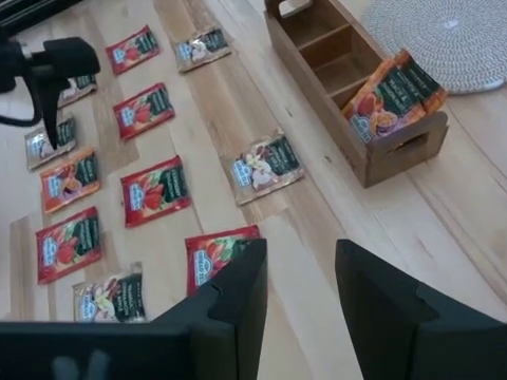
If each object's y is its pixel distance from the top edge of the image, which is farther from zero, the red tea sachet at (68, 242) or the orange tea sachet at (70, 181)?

the red tea sachet

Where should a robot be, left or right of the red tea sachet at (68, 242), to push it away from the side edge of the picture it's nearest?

left

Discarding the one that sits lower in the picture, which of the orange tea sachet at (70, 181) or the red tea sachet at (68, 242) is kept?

the orange tea sachet

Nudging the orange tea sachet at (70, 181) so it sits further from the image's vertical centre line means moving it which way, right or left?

left

